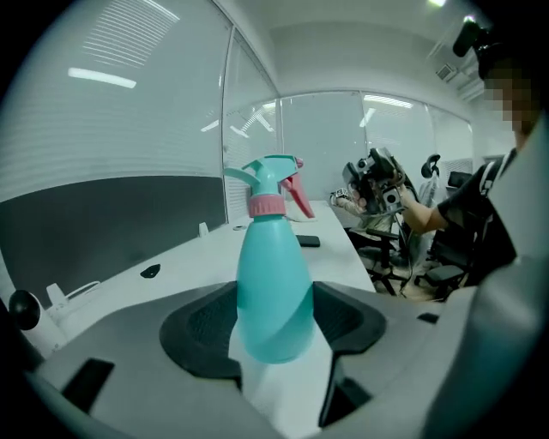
Question: Would the point at 309,107 be more than 0.68 meters from the camera in this shot?
Answer: yes

Question: For this image, is the camera closer to the point at 322,230 or not, when compared with the point at 360,117?
Answer: yes

Question: Can you tell how far the point at 316,135 is from the camera? Round it.
Answer: 1.29 meters

Question: Depth ordering question: the point at 359,195 in front of the point at 352,154 relative to the camera?
Answer: yes

Question: What's the camera's distance to the point at 278,150? Round it.
Answer: 1.44 meters

Question: Give the 3D distance separating the point at 309,107 and the point at 352,154. Round it.
Answer: 0.74 meters

Question: How far off is the point at 359,195 from the point at 360,117? Round it.
Answer: 1.56 meters

